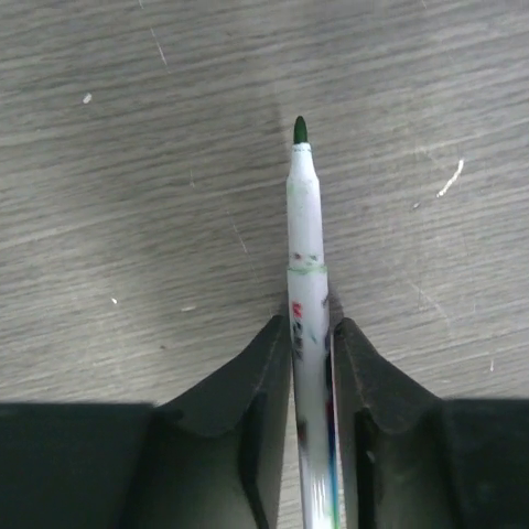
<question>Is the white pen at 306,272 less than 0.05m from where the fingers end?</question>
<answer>Yes.</answer>
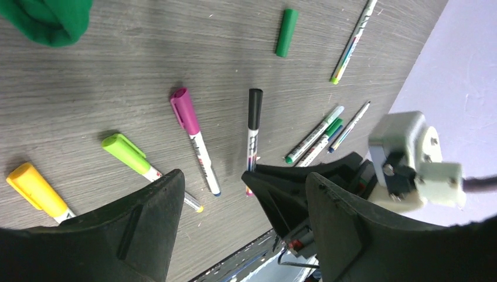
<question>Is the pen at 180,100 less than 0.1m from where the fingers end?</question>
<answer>Yes.</answer>
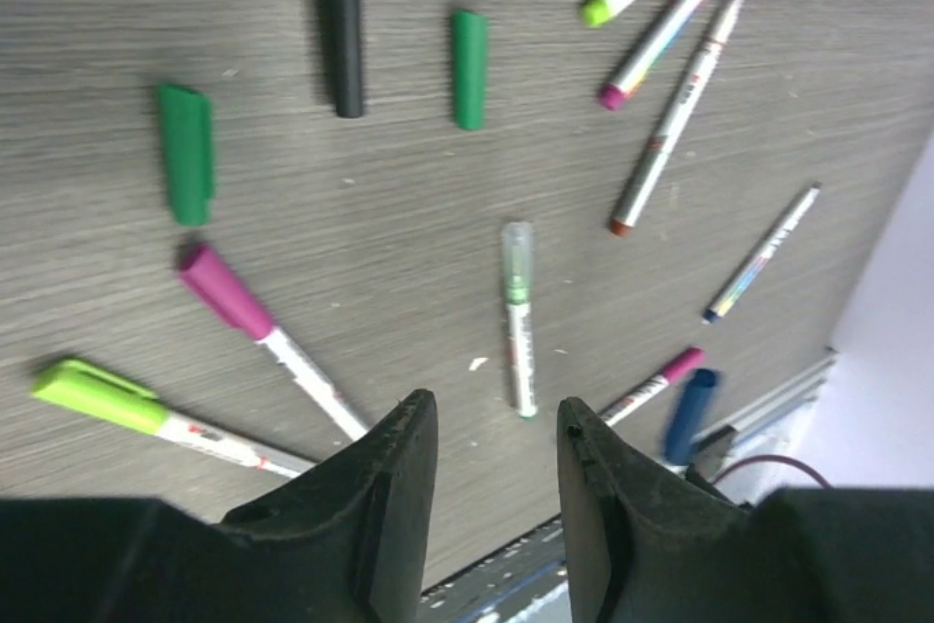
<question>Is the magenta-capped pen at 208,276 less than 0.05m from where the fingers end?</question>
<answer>No.</answer>
